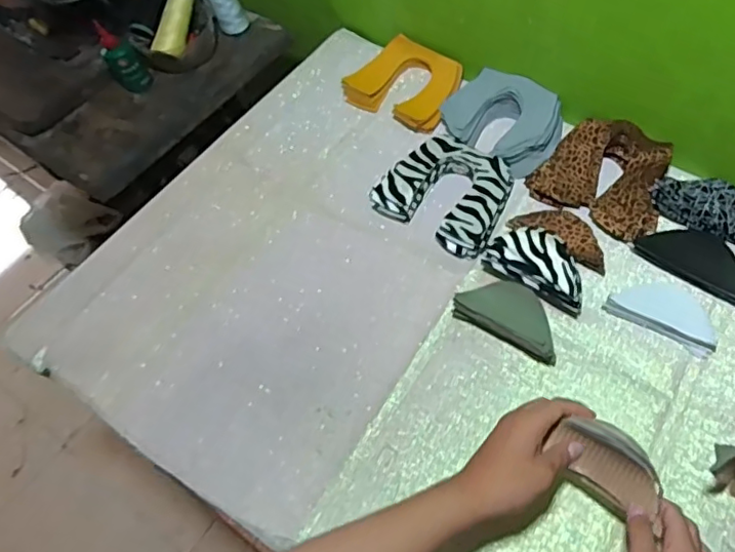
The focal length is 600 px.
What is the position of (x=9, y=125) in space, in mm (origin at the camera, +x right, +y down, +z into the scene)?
(-513, -233, 998)

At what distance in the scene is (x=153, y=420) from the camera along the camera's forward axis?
2.360ft

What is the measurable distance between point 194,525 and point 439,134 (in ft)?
3.394

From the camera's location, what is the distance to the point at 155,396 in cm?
73.2

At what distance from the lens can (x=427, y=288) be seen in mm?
711

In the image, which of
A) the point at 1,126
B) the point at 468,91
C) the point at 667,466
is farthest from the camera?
the point at 1,126

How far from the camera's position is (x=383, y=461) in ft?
2.097

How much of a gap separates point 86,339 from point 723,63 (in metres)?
0.776

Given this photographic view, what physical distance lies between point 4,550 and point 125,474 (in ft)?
0.788

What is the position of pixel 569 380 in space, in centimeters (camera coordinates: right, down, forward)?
(21.6, 10.9, 62.5)

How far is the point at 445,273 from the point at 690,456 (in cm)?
32.0

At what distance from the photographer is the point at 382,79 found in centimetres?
86.9

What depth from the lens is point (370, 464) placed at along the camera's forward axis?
25.29 inches

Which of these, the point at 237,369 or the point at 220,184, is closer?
the point at 237,369

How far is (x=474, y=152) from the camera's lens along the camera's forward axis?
75.5 cm

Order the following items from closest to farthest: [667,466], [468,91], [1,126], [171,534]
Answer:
[667,466]
[468,91]
[1,126]
[171,534]

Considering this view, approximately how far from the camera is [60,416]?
5.193 ft

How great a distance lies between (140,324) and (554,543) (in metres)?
0.512

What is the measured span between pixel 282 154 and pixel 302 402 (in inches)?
13.68

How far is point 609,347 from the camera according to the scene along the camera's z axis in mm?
631

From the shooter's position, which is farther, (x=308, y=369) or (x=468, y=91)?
(x=468, y=91)

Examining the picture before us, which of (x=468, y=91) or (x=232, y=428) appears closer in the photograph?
(x=232, y=428)

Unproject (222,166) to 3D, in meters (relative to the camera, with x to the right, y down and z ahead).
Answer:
(-0.187, -0.154, 0.863)
